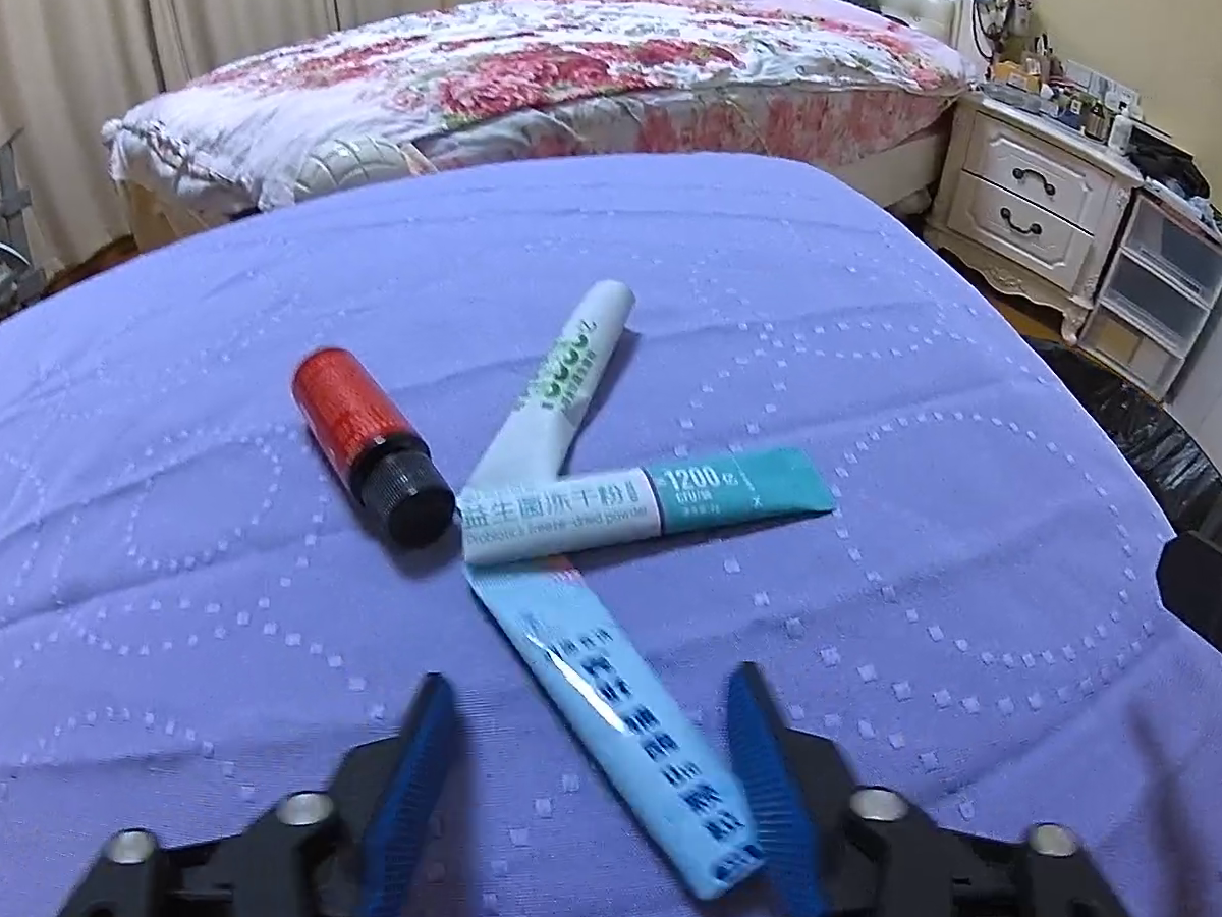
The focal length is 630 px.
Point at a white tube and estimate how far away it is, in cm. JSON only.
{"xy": [532, 441], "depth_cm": 16.4}
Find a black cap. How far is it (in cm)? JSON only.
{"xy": [407, 496], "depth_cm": 14.1}
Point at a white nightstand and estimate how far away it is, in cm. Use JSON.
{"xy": [1030, 207], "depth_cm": 116.7}
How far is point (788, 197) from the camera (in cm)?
28.6
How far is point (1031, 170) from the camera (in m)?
1.102
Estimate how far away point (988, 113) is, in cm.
108.6
